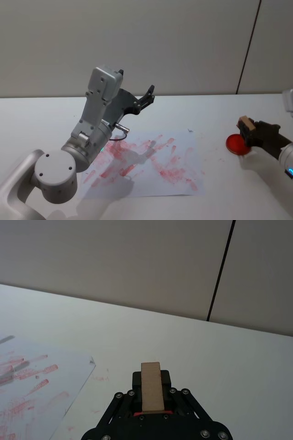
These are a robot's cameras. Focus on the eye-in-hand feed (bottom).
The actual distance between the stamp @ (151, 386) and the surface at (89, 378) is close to 15.7 centimetres.
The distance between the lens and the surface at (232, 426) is 22.1 centimetres.
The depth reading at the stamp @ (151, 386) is 14.9 centimetres.
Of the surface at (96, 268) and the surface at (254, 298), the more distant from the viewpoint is the surface at (96, 268).
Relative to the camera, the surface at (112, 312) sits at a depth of 38.3 centimetres.
